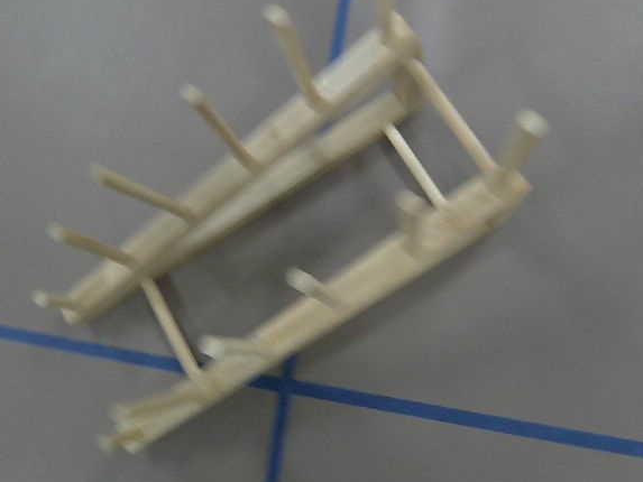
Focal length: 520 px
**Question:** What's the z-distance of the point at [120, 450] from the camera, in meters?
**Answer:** 0.377 m.

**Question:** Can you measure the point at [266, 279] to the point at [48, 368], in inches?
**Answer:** 7.1 in.

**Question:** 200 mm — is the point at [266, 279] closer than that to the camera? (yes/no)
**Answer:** No.

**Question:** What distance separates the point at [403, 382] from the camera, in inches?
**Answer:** 14.0 in.

